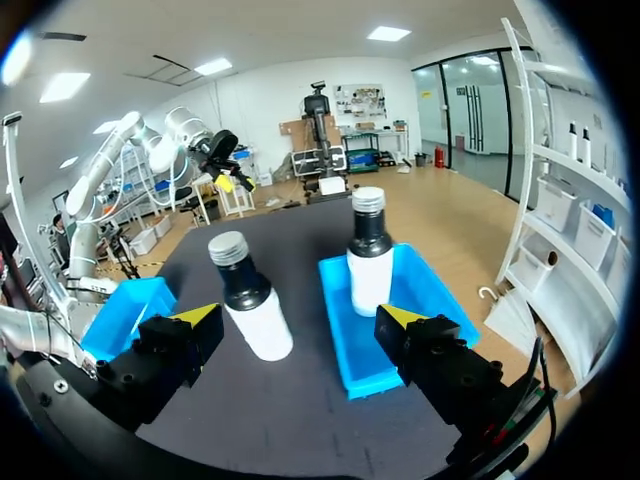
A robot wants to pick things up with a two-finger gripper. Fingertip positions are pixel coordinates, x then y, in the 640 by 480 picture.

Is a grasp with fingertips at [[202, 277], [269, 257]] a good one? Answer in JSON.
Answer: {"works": true}

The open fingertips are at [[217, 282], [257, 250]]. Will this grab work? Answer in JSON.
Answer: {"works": true}

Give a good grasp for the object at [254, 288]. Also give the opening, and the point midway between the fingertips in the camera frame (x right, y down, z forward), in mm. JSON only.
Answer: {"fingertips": [[210, 271], [258, 261]], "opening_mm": 56, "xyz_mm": [-79, 35, 213]}

